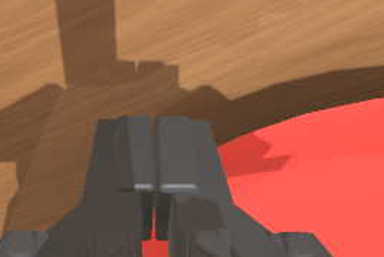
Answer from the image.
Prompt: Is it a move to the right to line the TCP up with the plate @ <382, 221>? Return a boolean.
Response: True

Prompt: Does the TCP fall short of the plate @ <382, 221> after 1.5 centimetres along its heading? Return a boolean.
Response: True

